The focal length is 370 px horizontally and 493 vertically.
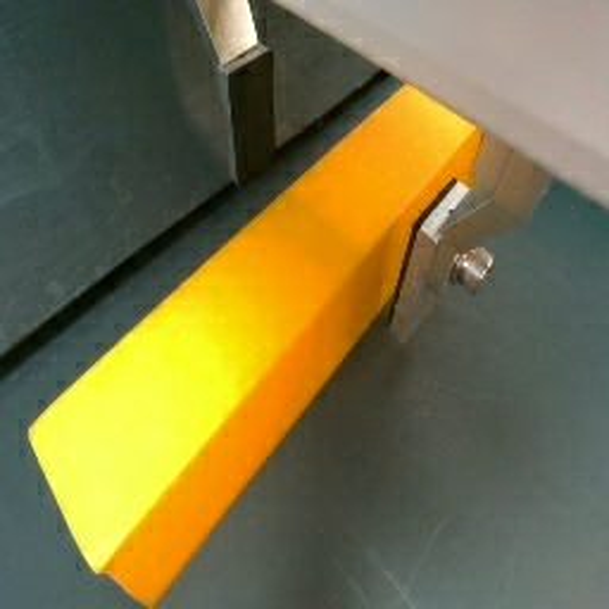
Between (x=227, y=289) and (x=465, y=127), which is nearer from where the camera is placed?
(x=227, y=289)

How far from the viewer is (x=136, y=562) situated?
89mm

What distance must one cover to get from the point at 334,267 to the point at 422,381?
0.050 metres

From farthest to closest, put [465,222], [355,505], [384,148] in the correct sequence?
[384,148] > [355,505] > [465,222]

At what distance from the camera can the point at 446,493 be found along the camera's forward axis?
0.388 ft

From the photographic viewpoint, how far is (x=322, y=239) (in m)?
0.123

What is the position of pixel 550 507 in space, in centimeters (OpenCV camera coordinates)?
(7.9, 4.7, 11.5)

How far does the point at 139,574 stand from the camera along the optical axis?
9.2 cm

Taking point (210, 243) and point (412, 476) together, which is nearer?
point (412, 476)

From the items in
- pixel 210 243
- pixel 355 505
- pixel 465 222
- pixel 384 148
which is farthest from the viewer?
pixel 210 243

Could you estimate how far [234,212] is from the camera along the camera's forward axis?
0.187m

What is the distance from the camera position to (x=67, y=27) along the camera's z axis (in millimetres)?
150

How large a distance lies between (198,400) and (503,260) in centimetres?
14.0

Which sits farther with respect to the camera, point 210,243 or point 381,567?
point 210,243

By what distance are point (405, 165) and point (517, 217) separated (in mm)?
61

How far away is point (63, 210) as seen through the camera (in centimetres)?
14.9

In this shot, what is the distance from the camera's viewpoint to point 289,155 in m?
0.208

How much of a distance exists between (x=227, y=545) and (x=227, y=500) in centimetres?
1.0

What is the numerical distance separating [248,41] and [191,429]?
104 mm

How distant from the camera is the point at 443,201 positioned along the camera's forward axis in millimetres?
107

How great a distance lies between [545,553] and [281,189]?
155mm

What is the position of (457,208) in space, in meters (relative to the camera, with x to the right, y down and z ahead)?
(0.043, -0.020, 0.099)

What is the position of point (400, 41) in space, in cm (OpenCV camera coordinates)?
(1.7, -3.3, 6.1)
